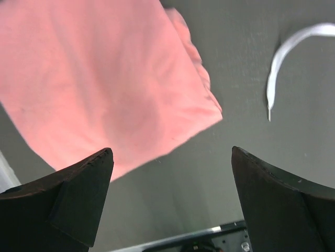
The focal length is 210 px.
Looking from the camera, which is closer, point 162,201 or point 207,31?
point 207,31

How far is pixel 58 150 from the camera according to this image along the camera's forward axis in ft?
0.845

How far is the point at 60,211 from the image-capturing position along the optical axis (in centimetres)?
8.1

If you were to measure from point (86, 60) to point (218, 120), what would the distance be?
0.174m

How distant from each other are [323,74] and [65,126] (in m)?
0.342

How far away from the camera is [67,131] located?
0.252 meters

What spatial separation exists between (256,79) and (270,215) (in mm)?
218

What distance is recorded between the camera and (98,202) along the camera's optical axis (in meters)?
0.120

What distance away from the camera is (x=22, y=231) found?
6.3 centimetres

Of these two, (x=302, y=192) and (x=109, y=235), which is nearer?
(x=302, y=192)

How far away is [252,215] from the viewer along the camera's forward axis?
4.31 inches

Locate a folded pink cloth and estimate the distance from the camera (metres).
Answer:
(104,79), 0.241 metres

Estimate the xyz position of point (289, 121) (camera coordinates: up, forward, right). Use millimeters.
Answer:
(8, 293, 173)

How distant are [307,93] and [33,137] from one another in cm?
36.4

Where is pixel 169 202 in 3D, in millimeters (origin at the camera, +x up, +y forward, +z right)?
(-124, 335, -1)

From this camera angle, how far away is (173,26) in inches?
8.56

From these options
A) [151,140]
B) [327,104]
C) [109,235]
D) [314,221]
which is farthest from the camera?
[109,235]

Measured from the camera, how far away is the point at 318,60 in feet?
0.868
